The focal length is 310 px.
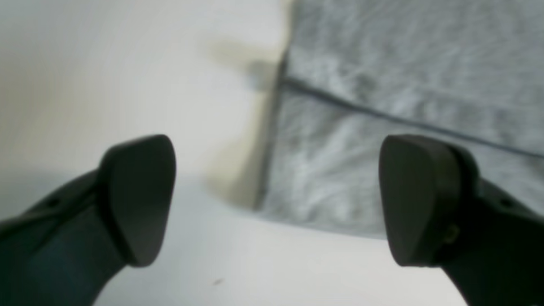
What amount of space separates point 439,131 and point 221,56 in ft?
0.47

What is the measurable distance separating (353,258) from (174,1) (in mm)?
201

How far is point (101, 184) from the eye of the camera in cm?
7.3

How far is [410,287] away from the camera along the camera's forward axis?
154mm

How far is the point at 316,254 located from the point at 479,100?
15.0 cm

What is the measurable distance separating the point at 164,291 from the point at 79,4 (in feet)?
0.62

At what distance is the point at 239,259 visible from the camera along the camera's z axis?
0.15m

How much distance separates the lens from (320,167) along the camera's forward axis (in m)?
0.17

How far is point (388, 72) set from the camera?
0.20m

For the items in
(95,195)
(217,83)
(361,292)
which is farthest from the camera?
(217,83)

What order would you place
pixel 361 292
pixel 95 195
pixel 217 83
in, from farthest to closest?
pixel 217 83, pixel 361 292, pixel 95 195

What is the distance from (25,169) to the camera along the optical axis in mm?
162

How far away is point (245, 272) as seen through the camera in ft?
0.49

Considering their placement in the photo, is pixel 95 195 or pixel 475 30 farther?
pixel 475 30

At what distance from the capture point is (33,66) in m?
0.19

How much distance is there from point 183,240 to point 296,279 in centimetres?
6.1

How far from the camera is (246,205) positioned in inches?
6.47

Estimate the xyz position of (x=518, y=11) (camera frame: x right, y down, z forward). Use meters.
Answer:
(0.194, -0.112, 0.238)

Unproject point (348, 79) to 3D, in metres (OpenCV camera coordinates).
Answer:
(0.049, -0.047, 0.198)

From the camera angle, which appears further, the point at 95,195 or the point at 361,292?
the point at 361,292

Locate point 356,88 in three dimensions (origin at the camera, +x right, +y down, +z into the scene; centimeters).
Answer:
(5.3, -4.1, 19.5)

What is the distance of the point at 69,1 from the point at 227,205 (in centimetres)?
17.2
